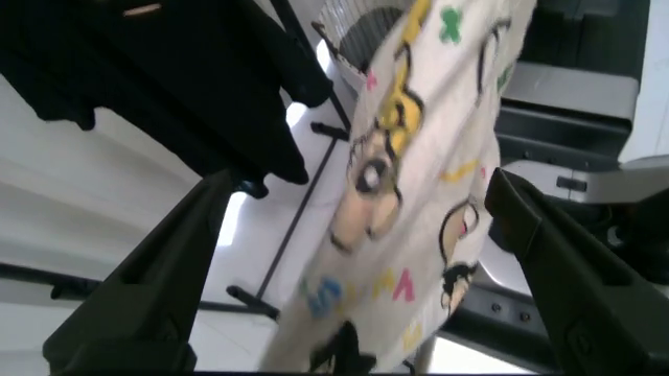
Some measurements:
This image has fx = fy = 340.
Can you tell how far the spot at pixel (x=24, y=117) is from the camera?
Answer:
~786 mm
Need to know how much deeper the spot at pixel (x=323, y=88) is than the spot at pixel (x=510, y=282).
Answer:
~312 mm
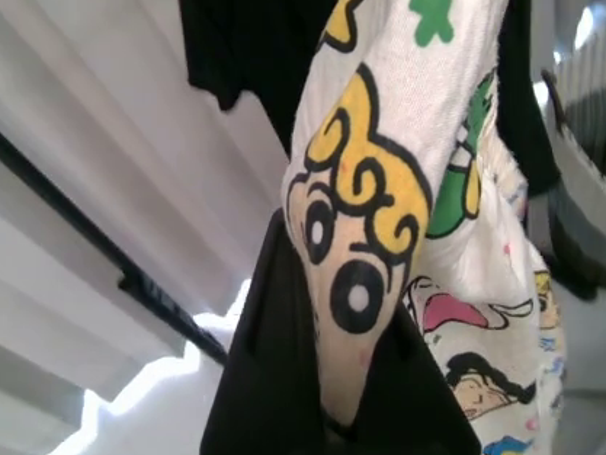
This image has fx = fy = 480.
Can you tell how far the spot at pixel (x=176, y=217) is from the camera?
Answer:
~1178 mm
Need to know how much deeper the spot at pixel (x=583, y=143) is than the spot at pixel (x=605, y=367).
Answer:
~207 mm
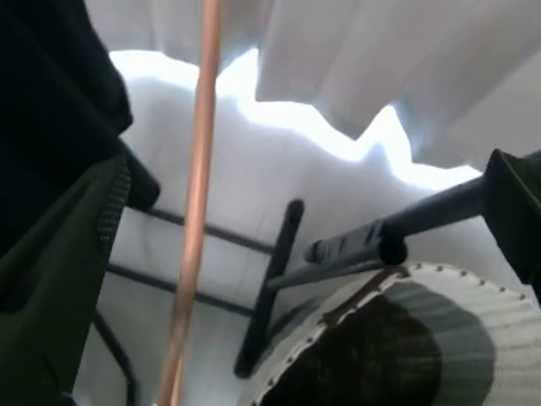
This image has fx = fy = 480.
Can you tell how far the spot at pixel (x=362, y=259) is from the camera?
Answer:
~430 mm
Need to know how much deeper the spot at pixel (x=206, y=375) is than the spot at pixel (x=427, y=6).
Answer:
~370 mm
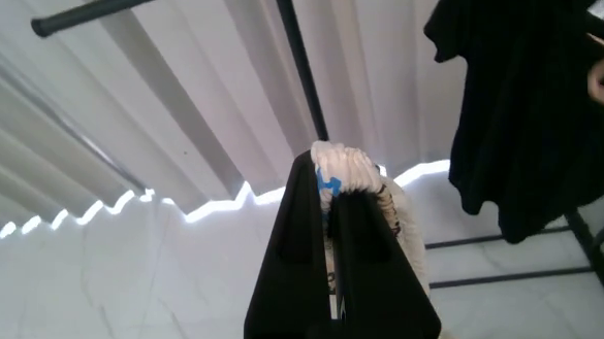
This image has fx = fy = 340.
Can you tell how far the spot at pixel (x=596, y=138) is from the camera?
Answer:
~530 mm
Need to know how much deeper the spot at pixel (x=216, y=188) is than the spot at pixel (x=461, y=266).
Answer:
~264 mm
